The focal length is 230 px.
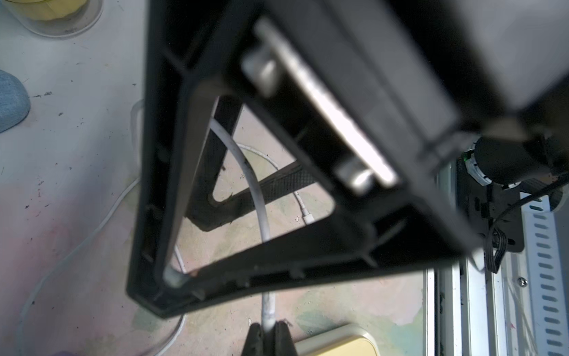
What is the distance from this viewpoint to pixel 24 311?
19.2cm

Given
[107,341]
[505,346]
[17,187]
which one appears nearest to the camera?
[107,341]

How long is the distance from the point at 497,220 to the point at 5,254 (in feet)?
1.732

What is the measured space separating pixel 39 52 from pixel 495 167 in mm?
540

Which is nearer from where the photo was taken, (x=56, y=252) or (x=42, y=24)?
(x=56, y=252)

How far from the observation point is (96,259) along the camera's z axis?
214mm

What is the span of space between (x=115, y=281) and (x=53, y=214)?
0.317ft

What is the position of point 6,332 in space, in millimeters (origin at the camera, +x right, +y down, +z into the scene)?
(-261, 134, 186)

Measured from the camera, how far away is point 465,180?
0.953ft

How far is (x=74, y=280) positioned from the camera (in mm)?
206

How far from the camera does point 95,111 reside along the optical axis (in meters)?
0.259

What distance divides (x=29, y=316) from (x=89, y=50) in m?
0.286

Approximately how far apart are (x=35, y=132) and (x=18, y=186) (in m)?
0.060

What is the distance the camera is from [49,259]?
208mm

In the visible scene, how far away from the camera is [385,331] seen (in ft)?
0.780

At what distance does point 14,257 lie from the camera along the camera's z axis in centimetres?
20.4

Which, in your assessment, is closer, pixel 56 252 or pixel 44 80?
pixel 56 252

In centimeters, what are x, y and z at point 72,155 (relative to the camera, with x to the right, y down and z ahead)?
(-23.6, -2.3, 24.1)

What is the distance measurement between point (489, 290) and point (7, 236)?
20.36 inches

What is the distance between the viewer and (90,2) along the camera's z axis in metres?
0.278

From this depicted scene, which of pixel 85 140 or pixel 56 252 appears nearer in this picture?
pixel 56 252

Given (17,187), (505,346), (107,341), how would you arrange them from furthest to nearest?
(505,346) → (17,187) → (107,341)

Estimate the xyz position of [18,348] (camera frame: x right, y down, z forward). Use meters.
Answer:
(-0.247, 0.147, 0.183)
